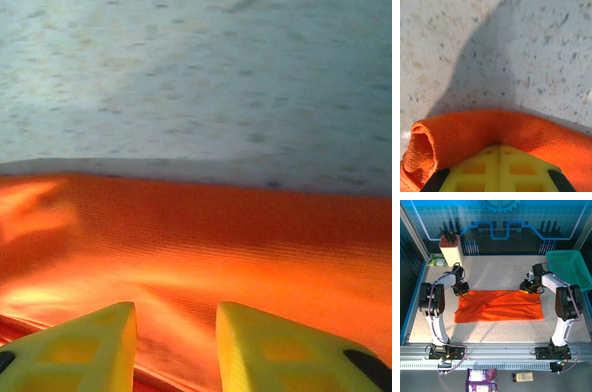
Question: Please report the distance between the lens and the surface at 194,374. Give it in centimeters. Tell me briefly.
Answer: Maybe 15.9 centimetres.

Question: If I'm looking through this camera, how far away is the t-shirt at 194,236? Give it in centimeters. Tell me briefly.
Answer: That's 13.1 centimetres.

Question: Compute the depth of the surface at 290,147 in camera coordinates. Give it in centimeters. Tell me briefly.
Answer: Close to 11.2 centimetres.

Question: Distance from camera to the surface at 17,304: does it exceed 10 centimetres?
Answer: Yes.

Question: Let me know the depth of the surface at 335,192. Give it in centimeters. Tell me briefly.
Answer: The camera is 10.9 centimetres from the surface at 335,192.

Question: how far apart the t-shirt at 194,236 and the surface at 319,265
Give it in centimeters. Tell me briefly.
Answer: Estimated: 4.7 centimetres.

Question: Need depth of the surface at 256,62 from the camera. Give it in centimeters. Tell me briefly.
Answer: It's 10.9 centimetres away.

